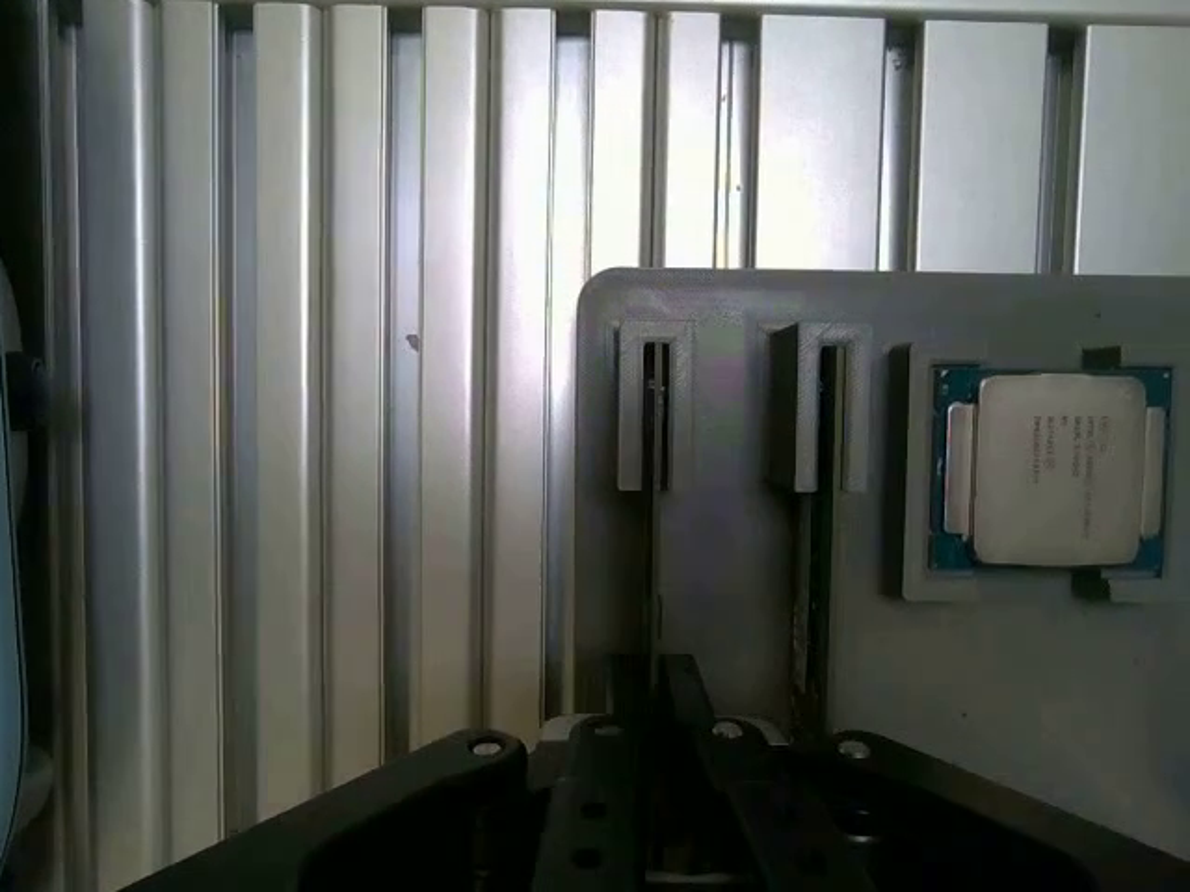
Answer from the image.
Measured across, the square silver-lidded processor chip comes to 0.038 m.
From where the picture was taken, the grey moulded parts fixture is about 0.172 m away.
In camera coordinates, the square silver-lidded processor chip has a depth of 0.158 m.
